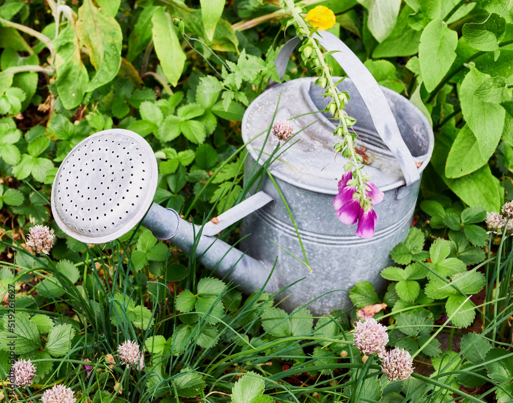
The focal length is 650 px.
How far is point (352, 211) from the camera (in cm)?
66.0
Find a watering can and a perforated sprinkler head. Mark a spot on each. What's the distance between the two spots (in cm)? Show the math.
Watering can: pixel (269, 209), depth ≈ 80.4 cm
Perforated sprinkler head: pixel (104, 186), depth ≈ 62.6 cm
Offset across the image ≈ 16.3 cm
Depth offset = 80.4 - 62.6 = 17.8 cm
Straight-line distance = sqrt(offset across the image^2 + depth offset^2) = sqrt(16.3^2 + 17.8^2) = 24.1 cm
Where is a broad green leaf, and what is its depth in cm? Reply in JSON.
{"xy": [481, 114], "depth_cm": 83.1}
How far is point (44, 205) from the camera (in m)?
0.981
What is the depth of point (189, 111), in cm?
95.0
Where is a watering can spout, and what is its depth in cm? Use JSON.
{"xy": [211, 248], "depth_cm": 77.2}
